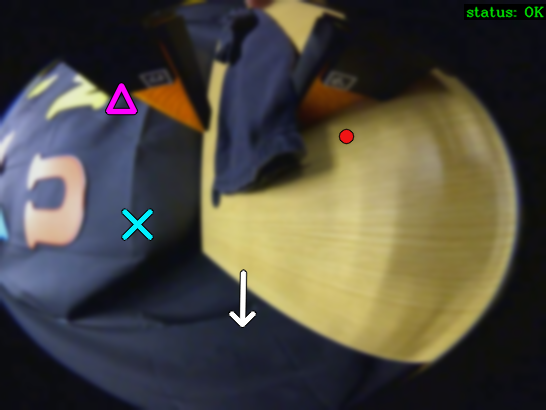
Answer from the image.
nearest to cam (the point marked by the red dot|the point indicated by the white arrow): The point marked by the red dot
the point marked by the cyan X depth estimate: 356 millimeters
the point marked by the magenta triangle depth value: 308 millimeters
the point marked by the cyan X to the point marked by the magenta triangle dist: 444 millimeters
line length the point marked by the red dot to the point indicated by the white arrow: 534 millimeters
